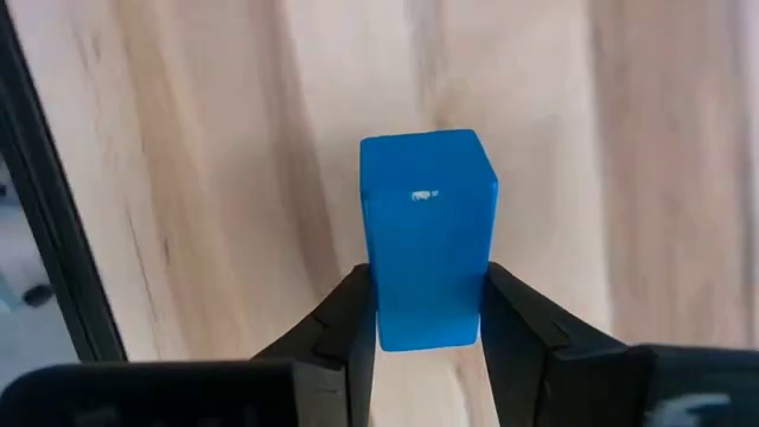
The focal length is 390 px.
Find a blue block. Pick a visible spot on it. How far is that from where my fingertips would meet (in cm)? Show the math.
Where the fingertips would meet: at (424, 280), depth ≈ 10.9 cm
Blue block: at (428, 176), depth ≈ 8.2 cm
Forward = object depth - fingertip depth = 8.2 - 10.9 = -2.7 cm
Right of the fingertips ≈ -0.2 cm
Down from the fingertips ≈ -2.7 cm
Total distance = sqrt(forward^2 + right^2 + down^2) = sqrt((-2.7)^2 + (-0.2)^2 + (-2.7)^2) = 3.8 cm
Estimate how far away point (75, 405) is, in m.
0.037
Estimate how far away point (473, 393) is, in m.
0.139
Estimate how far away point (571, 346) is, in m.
0.061
